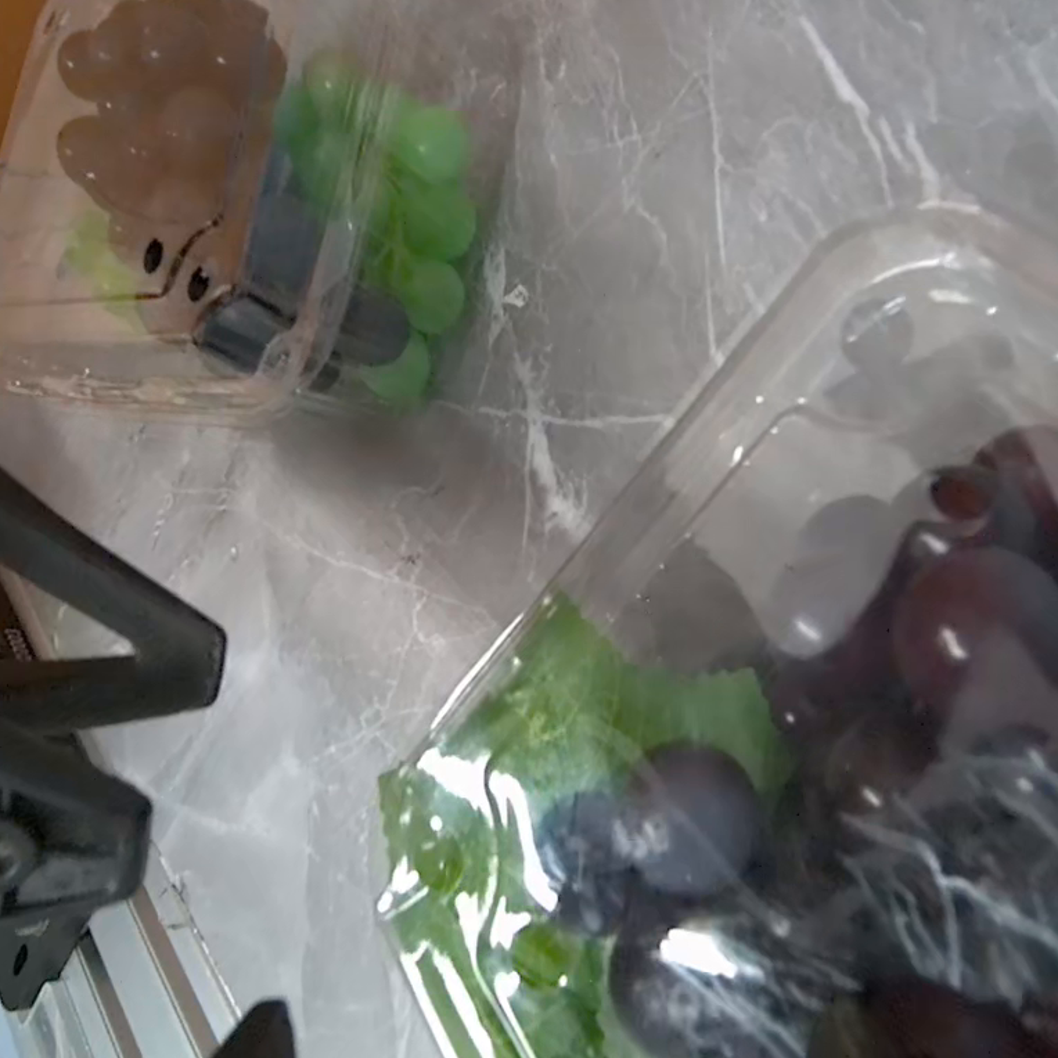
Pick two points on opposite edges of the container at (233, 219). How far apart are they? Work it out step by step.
Physical span ~ 15.3 cm
Opposite edges: (22, 79), (492, 185)
Apparent span = sqrt((492 - 22)**2 + (185 - 79)**2) = 482 px
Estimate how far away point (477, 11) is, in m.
0.29
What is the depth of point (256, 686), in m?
0.28
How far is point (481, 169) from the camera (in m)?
0.27
